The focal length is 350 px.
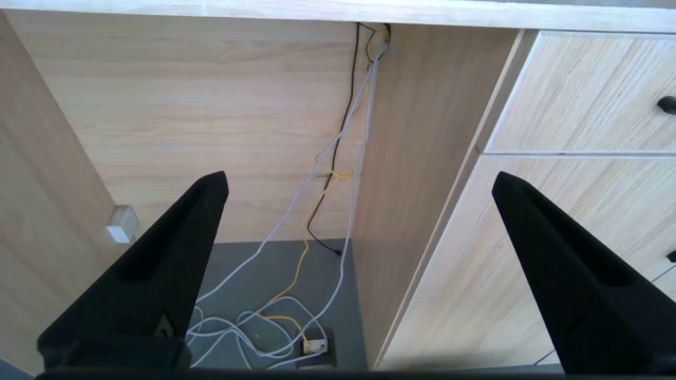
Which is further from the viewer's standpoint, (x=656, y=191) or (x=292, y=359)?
(x=292, y=359)

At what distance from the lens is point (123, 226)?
103.5 centimetres

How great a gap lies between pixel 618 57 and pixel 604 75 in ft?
0.052

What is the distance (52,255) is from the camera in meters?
0.817

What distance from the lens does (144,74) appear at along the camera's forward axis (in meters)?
0.805

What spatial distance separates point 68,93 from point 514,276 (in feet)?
3.341

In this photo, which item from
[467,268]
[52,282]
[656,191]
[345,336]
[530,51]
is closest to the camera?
[530,51]

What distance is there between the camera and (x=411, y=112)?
590 mm

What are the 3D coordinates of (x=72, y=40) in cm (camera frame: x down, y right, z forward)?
(-33.9, -56.4, 74.3)

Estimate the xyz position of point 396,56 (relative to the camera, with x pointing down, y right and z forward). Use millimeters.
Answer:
(-277, 109, 679)

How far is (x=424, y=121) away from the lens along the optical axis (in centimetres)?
53.1

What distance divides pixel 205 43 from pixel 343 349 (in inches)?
35.17

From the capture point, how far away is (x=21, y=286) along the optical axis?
0.744 m

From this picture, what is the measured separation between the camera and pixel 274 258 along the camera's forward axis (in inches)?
48.03

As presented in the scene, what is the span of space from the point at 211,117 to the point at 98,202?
1.368 ft

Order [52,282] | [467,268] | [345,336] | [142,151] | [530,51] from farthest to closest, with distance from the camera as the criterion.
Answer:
[345,336] → [142,151] → [52,282] → [467,268] → [530,51]

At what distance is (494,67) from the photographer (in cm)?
33.2

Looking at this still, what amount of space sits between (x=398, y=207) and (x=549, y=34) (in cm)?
40.8

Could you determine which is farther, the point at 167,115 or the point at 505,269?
the point at 167,115

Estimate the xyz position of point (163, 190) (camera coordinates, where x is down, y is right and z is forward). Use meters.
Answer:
(-0.030, -0.531, 1.064)

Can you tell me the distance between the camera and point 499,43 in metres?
0.327

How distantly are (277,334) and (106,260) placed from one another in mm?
540
